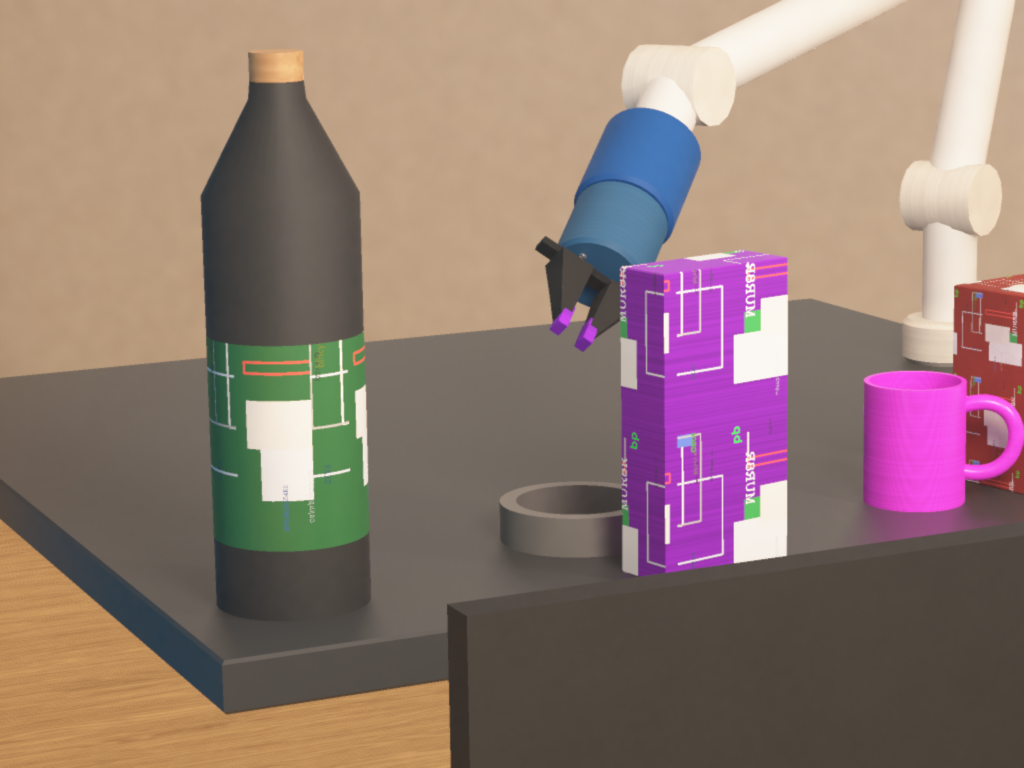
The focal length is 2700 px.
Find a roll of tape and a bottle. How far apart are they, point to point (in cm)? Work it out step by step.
Roll of tape: pixel (559, 533), depth ≈ 161.6 cm
Bottle: pixel (285, 360), depth ≈ 146.6 cm
Difference in the image plane ≈ 18.3 cm
Depth difference = 161.6 - 146.6 = 15.0 cm
Distance = sqrt(difference in the image plane^2 + depth difference^2) = sqrt(18.3^2 + 15.0^2) = 23.7 cm
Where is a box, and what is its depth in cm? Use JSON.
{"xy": [703, 411], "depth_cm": 155.1}
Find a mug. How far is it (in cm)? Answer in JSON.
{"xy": [925, 440], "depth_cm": 170.3}
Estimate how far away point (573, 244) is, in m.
1.815
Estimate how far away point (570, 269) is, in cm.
180.6
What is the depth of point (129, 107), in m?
5.703
